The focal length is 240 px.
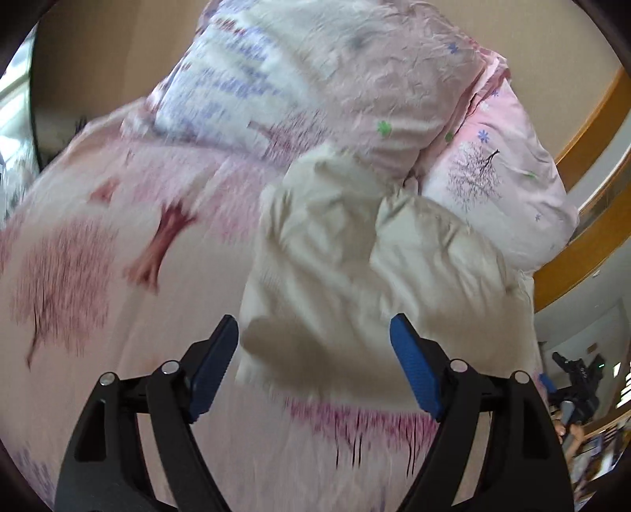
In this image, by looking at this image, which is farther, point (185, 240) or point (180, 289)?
point (185, 240)

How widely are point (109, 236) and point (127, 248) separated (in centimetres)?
2.6

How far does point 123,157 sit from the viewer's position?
0.210m

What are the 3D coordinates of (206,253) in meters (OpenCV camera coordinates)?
(-0.099, -0.004, 0.206)

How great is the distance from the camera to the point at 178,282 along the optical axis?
178 millimetres

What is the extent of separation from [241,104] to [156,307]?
25.1 cm

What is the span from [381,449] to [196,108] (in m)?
0.426

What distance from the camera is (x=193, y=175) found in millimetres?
248

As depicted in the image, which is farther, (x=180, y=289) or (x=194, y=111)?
(x=194, y=111)

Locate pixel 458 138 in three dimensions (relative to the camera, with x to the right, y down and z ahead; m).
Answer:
(0.264, -0.218, 0.347)

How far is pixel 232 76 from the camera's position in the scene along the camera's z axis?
22.9 centimetres

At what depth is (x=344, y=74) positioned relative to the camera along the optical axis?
0.243 m

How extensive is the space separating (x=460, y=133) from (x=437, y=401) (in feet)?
1.487

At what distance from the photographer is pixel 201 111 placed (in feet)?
0.816

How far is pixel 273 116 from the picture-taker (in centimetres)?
26.4

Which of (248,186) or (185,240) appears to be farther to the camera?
(248,186)

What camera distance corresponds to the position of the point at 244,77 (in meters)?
0.232

